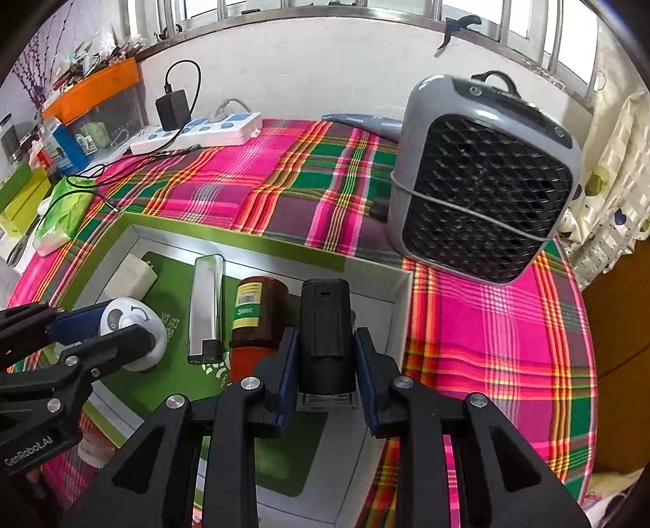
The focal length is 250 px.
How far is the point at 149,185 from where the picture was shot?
25.4 centimetres

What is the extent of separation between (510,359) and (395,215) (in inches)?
5.19

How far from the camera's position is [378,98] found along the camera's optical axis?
391mm

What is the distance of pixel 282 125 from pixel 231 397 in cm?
38.6

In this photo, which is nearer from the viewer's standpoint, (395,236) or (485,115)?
(485,115)

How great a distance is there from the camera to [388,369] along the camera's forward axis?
0.282ft

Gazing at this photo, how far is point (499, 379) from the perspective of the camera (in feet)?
0.41

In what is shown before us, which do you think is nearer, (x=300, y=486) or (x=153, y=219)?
(x=300, y=486)

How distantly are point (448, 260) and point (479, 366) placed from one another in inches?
2.91

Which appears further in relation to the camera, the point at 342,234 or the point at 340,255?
the point at 342,234

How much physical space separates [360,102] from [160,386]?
1.727 feet

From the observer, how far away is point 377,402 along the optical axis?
71 millimetres

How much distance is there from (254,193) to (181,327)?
0.13 meters

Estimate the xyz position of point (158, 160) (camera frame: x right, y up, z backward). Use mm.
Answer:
(-262, 179, -303)

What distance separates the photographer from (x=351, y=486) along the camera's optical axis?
0.09 m

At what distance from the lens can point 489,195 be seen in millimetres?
109

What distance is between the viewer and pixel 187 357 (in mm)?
134

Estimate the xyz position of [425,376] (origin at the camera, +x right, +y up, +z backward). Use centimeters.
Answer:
(6.0, -6.1, -12.9)

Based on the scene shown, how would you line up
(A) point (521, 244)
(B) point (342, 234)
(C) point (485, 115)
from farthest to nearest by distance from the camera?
(B) point (342, 234) > (A) point (521, 244) > (C) point (485, 115)

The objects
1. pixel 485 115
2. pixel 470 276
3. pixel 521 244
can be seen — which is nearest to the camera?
pixel 485 115

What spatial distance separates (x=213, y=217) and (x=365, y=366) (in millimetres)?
189

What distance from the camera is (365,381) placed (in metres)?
0.08

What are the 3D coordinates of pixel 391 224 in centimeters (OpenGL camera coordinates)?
(4.7, 3.3, -16.5)
